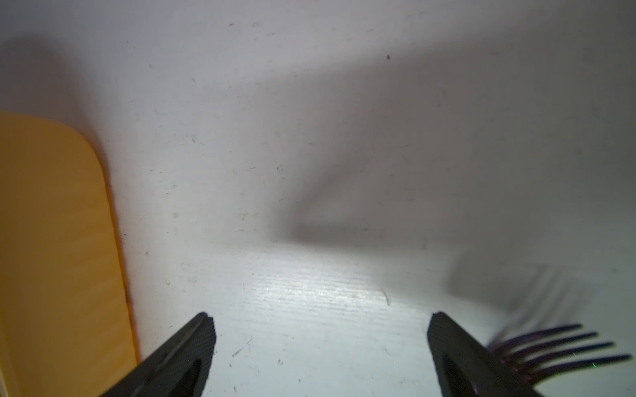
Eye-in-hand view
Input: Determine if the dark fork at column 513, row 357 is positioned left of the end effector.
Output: No.
